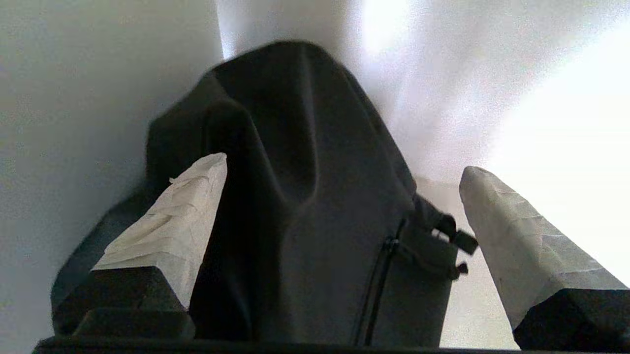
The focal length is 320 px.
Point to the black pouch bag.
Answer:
(315, 236)

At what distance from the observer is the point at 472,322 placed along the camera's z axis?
0.329 meters
